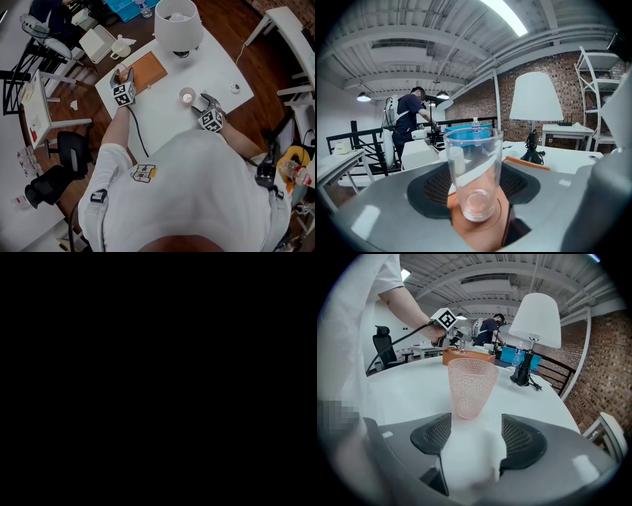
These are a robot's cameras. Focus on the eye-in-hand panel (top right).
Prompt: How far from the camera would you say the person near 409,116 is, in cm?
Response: 70.9 cm

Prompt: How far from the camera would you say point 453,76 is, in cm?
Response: 304.1 cm

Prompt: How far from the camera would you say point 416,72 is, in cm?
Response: 217.4 cm

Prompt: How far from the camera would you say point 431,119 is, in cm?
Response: 63.7 cm

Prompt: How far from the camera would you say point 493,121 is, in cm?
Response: 238.8 cm

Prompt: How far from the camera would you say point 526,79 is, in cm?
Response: 20.8 cm

